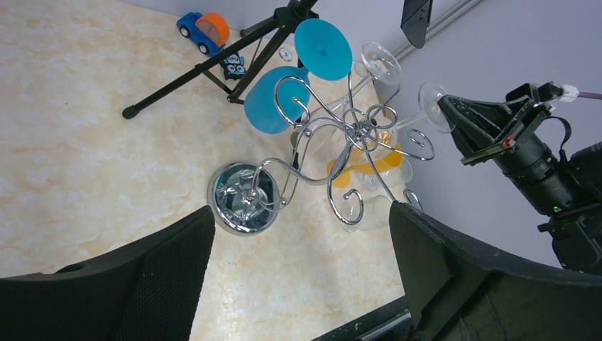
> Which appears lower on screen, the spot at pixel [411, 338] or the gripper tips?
The spot at pixel [411, 338].
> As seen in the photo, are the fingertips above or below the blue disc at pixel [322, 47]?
Below.
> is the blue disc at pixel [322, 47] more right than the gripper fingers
Yes.
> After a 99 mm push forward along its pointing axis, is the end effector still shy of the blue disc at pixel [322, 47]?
Yes.
